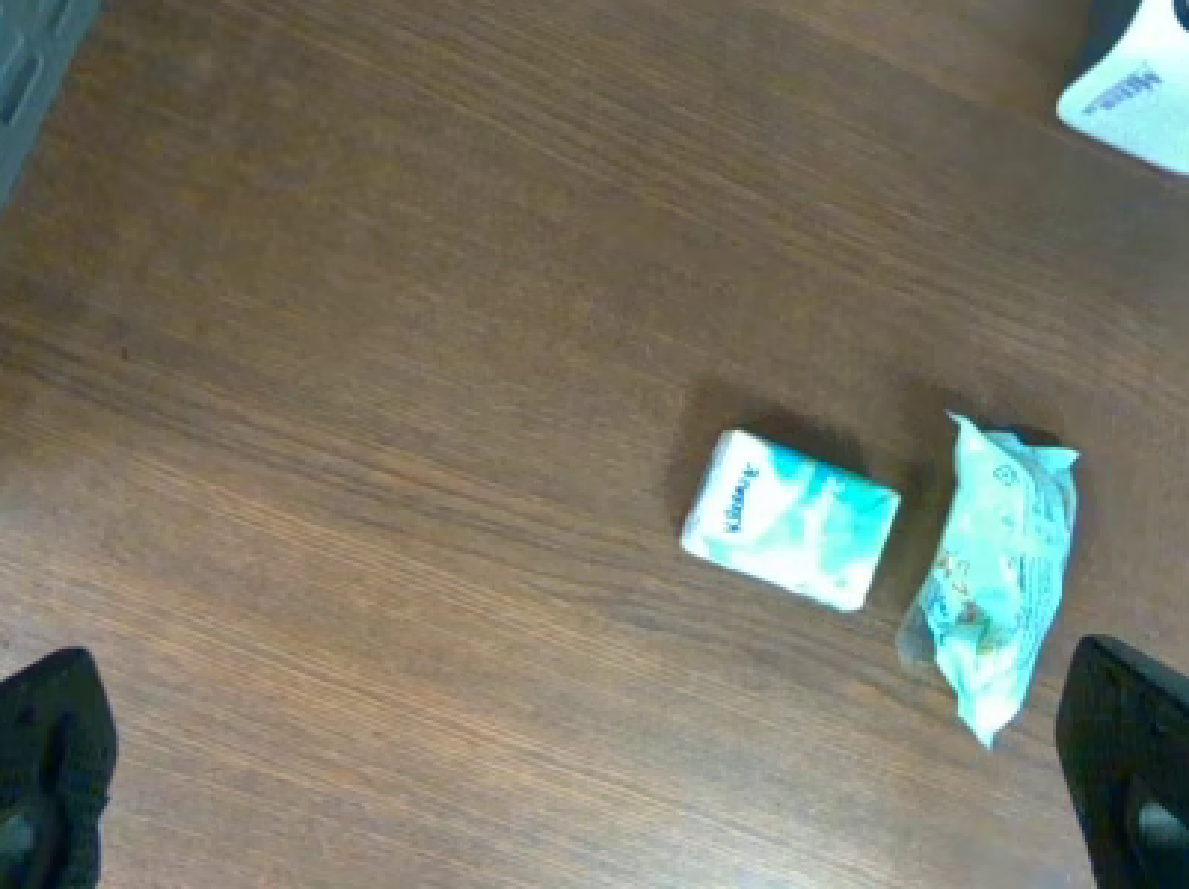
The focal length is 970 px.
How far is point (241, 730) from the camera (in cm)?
37.3
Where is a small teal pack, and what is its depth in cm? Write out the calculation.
Location: (790, 520)
Opposite edges: (702, 486), (879, 557)
Apparent size = √((879 - 702)² + (557 - 486)²) = 191 px
Actual size ≈ 7.6 cm
Depth = focal length · actual size / apparent size = 970 · 7.6 / 191 = 38.6 cm
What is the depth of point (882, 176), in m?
0.440
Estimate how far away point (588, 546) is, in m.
0.401
